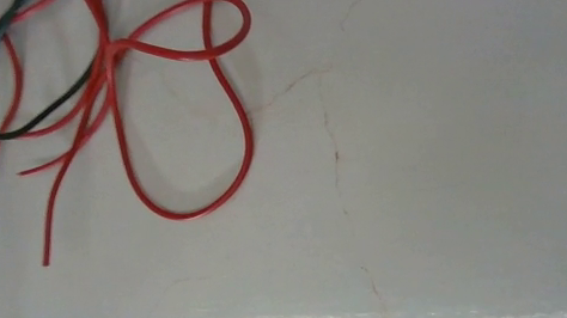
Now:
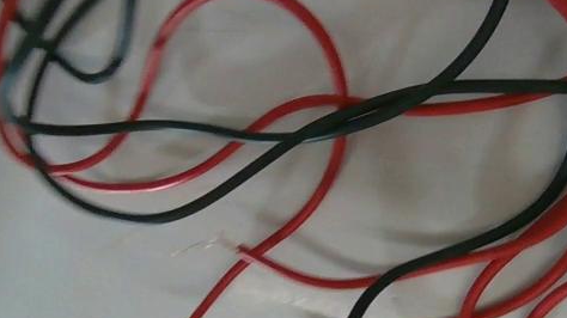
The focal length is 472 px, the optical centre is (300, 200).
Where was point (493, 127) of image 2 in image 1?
[69, 12]
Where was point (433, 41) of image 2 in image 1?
out of view
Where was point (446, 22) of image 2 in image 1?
out of view
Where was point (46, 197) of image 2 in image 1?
out of view
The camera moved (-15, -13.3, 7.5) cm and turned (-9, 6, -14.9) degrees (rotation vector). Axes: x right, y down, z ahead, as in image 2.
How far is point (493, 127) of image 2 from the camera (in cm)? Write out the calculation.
In image 1: (69, 12)
Lens distortion: small
With the camera's turn undone = (69, 12) rotated by (9, -6, 14.9) degrees = (56, -165)
Disparity in x = 56 − 493 = -437 px
Pixels from centre = 56 − 300 = -244 px
Depth = (focal length × move right − pixels from centre × move ahead) ÷ disparity = (472 × (-15) − (-244) × 7.5) ÷ (-437) = (-7080 − (-1830)) ÷ (-437) = -5250 ÷ (-437) = 12.0 cm
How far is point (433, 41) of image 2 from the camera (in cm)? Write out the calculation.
In image 1: out of view, so can't triangulate
Depth by eye ≈ 11.8 cm
